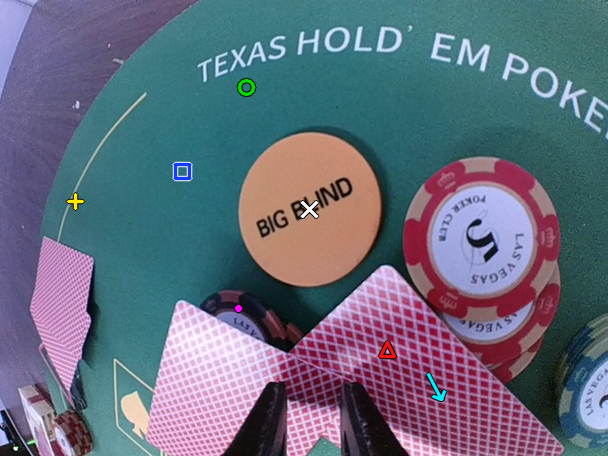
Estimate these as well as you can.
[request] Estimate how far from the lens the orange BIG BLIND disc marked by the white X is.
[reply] ~100 millimetres
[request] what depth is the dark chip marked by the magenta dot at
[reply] ~102 millimetres
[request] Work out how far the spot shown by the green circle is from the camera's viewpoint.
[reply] ~114 millimetres
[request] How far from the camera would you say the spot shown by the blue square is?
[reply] ~126 millimetres
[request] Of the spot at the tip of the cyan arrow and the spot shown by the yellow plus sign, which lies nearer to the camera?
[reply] The spot at the tip of the cyan arrow
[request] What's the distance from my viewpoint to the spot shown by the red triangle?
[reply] ~83 millimetres
